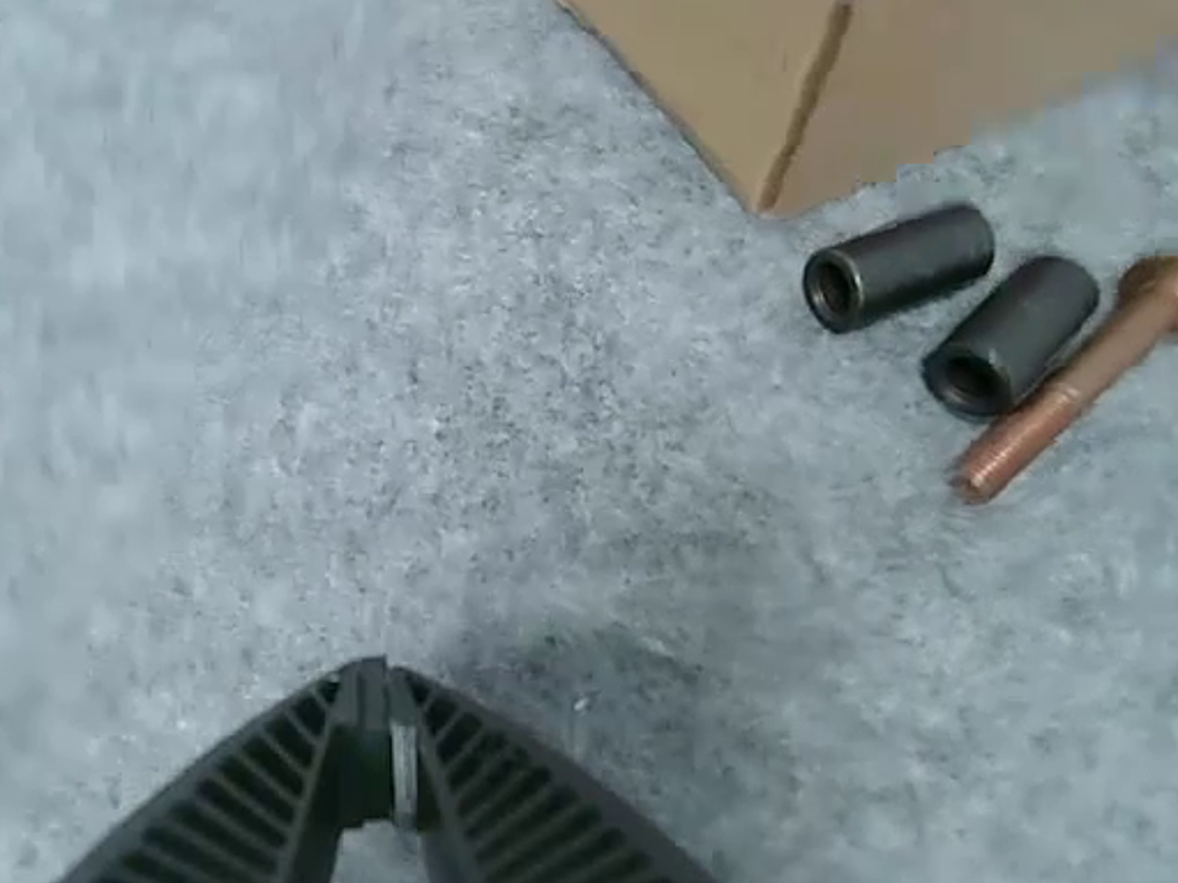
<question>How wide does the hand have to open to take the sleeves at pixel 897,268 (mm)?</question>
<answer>Approximately 17 millimetres</answer>
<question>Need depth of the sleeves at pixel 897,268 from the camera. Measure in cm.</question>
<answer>Approximately 20.9 centimetres</answer>
